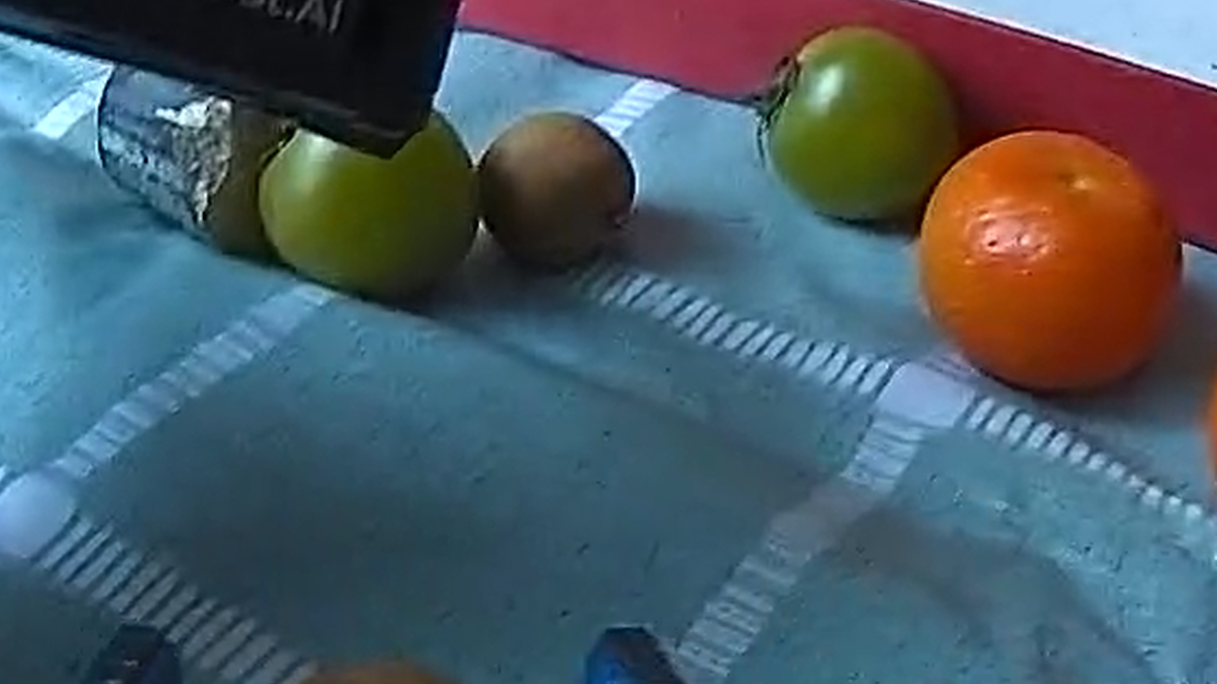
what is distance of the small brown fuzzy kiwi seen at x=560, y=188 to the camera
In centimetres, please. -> Approximately 27.2 cm.
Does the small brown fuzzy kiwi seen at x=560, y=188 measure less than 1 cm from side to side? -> No
